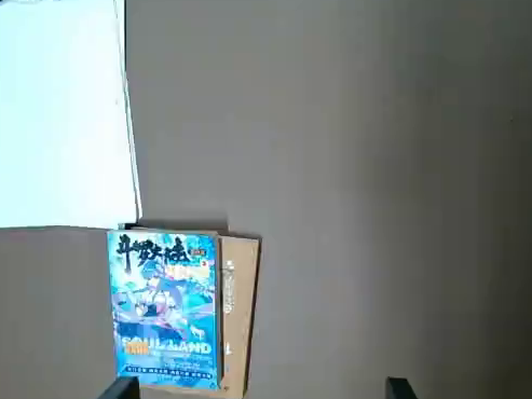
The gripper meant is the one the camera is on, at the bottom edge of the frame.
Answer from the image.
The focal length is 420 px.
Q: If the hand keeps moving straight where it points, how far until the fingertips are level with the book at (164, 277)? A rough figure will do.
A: around 38 cm
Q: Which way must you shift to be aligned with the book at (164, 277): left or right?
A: left
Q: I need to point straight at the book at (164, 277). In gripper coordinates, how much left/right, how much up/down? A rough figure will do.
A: left: 16 cm / down: 4 cm
